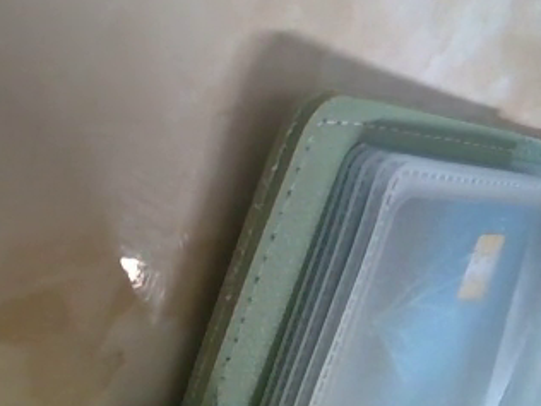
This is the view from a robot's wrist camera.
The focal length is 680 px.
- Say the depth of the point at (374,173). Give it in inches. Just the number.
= 3.4
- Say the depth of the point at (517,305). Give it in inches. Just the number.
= 5.0
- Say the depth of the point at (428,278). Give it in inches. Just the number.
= 4.0
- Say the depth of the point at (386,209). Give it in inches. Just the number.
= 3.5
